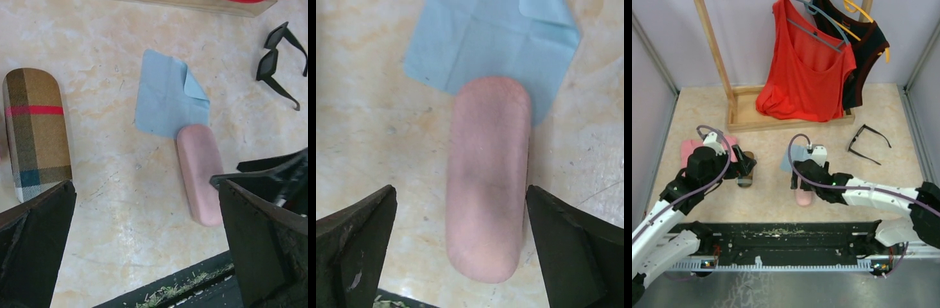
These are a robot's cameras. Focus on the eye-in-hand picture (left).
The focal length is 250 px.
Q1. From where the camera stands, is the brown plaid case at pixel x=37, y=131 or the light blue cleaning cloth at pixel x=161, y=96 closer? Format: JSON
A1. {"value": "brown plaid case"}

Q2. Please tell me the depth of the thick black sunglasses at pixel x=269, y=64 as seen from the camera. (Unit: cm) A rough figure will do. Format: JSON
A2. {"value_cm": 50}

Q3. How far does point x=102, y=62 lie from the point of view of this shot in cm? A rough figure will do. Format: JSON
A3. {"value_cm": 35}

